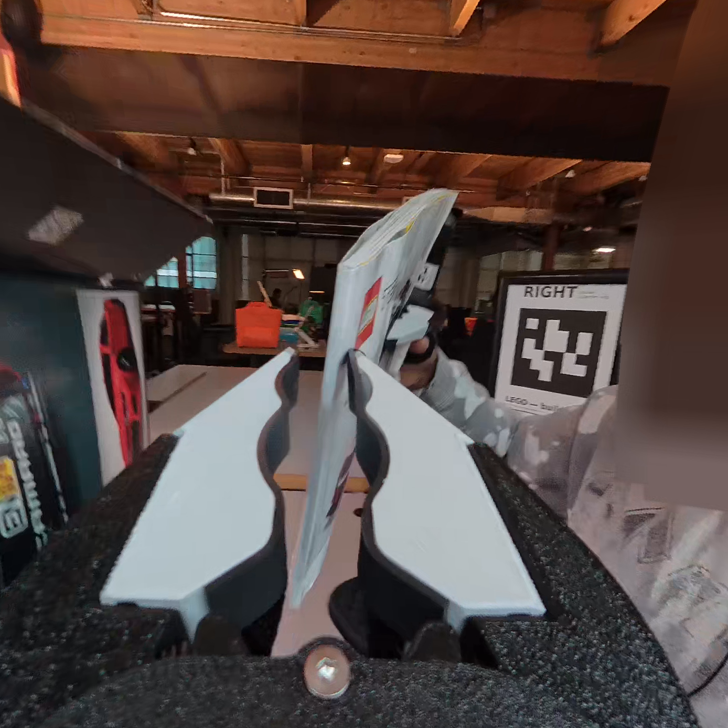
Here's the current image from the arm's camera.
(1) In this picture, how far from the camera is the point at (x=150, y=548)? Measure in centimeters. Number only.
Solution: 6.5
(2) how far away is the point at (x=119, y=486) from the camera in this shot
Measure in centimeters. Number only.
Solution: 7.6
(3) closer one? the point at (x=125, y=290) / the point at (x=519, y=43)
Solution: point at (x=125, y=290)
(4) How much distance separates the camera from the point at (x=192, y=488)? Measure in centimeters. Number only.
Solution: 7.7
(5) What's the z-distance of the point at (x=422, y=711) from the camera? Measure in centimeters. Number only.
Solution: 4.6
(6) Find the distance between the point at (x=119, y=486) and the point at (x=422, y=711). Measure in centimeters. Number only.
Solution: 6.4
